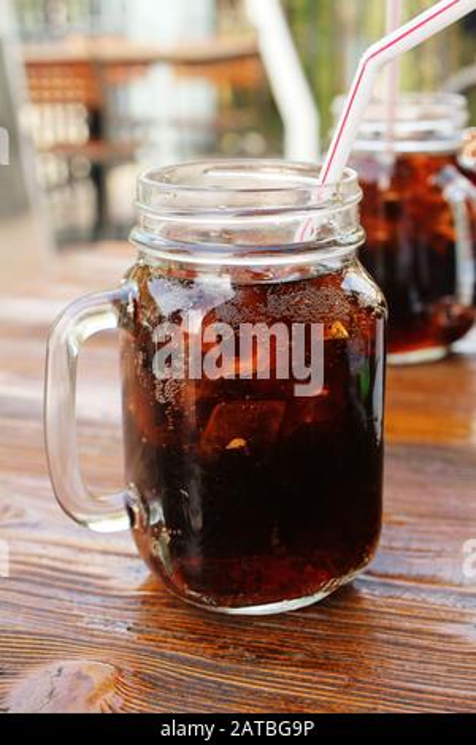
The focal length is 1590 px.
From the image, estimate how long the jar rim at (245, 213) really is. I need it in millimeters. 65
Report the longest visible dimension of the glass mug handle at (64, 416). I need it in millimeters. 71
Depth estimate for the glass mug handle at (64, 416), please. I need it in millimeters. 495
